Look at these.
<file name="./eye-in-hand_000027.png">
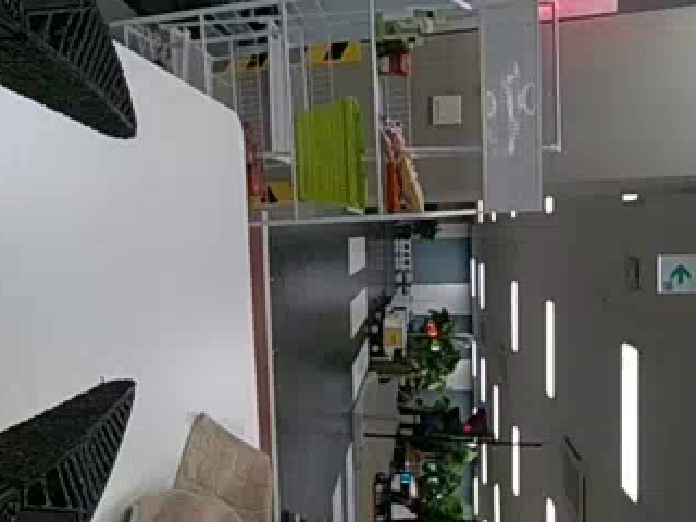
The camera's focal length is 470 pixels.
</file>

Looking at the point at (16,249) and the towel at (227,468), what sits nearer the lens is the point at (16,249).
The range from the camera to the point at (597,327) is 471 centimeters.
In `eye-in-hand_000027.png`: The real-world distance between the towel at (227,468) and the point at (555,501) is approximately 670 centimeters.
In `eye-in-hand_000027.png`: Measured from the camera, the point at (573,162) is 202 centimeters away.
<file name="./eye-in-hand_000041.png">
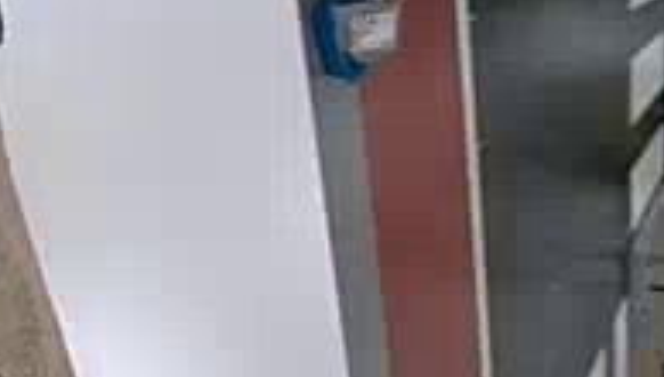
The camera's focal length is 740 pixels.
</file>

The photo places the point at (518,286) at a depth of 366 centimeters.
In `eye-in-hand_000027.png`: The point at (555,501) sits 598 centimeters from the camera.
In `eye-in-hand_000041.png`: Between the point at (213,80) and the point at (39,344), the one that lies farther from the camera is the point at (213,80).
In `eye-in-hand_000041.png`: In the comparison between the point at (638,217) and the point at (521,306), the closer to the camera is the point at (521,306).
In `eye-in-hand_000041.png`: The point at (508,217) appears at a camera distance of 349 centimeters.
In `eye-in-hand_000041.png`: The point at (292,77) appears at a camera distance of 44 centimeters.
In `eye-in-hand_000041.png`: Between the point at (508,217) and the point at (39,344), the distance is 333 centimeters.
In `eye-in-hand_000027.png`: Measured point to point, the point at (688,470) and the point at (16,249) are 406 centimeters apart.
